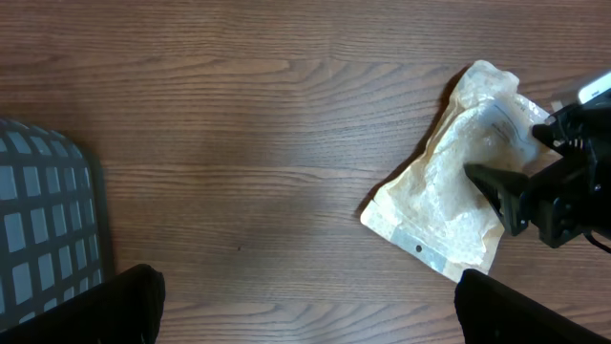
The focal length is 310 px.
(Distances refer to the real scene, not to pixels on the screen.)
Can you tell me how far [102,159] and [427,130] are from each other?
0.379 meters

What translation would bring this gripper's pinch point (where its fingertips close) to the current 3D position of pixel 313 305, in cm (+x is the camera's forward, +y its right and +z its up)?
(27.2, 0.9, -12.4)

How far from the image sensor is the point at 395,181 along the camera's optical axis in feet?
1.158

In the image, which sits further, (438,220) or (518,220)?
(438,220)

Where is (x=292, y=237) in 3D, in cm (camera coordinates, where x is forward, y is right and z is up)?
(36.4, -1.7, -7.6)

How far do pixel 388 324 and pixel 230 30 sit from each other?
1.288ft

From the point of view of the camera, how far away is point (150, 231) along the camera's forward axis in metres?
0.359

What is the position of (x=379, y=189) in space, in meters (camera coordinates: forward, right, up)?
(0.353, 0.082, -0.019)

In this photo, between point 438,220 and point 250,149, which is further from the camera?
point 250,149

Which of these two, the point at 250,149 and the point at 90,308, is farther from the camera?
the point at 250,149

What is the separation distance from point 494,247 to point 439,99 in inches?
6.98

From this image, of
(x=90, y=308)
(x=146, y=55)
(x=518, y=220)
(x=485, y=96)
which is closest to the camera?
(x=90, y=308)

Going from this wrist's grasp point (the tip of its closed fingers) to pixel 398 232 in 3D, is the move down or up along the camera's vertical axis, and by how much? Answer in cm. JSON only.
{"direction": "down", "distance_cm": 3.5}

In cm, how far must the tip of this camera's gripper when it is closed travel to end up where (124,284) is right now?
4.9

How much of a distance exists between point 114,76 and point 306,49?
0.223 meters

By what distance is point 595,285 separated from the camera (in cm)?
37.6

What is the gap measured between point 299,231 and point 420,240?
138mm

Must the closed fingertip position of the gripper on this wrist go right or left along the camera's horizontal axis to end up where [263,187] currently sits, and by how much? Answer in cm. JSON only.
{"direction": "left", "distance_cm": 5.0}

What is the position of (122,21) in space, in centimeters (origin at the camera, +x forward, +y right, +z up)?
(35.0, -21.0, 17.2)

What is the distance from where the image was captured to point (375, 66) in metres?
0.360

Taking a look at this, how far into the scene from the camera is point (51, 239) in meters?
0.253

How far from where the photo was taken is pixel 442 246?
34.1 centimetres

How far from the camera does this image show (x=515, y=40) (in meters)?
0.364

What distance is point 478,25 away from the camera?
362mm

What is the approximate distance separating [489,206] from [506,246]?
0.071 metres

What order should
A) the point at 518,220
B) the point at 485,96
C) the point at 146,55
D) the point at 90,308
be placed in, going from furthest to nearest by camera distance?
the point at 146,55, the point at 485,96, the point at 518,220, the point at 90,308

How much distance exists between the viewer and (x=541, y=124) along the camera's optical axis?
32.3 cm
